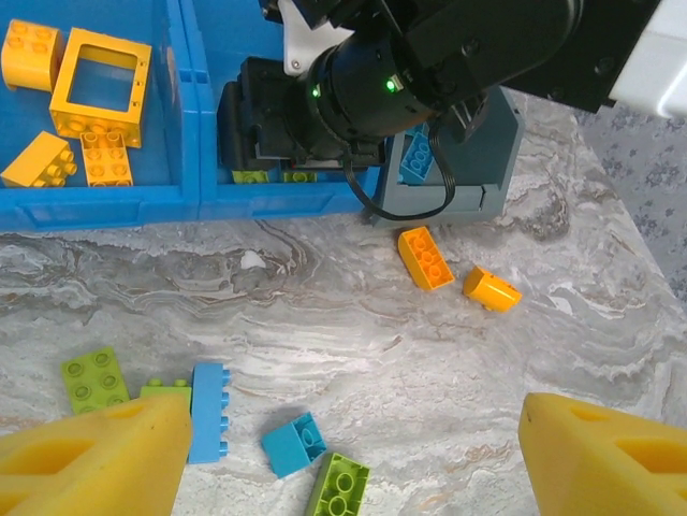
In this wrist-cam shot, is the light blue brick near (418, 160) on the left or the right side of the fingers? Answer: Right, no doubt.
Do I correct left or right to get aligned with the blue cube near (292, 443)? Answer: Left, judging by the image.
What advance is still needed to bring the fingertips level with the light blue brick near (418, 160)? Answer: 40.2 centimetres in the pointing direction.
What is the remaining forward travel for the fingers to reach the blue cube near (292, 443)? Answer: 14.0 centimetres ahead.
